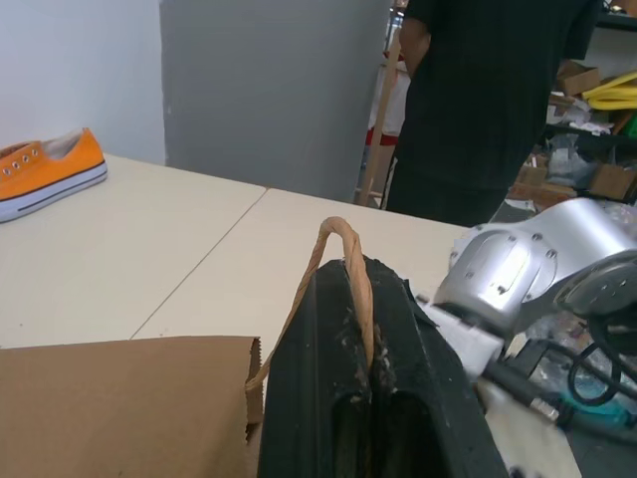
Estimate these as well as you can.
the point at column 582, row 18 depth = 33.9 in
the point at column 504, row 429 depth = 12.1 in
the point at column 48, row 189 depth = 20.8 in
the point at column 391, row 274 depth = 3.0 in
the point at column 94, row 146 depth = 24.0 in
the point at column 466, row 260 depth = 9.9 in
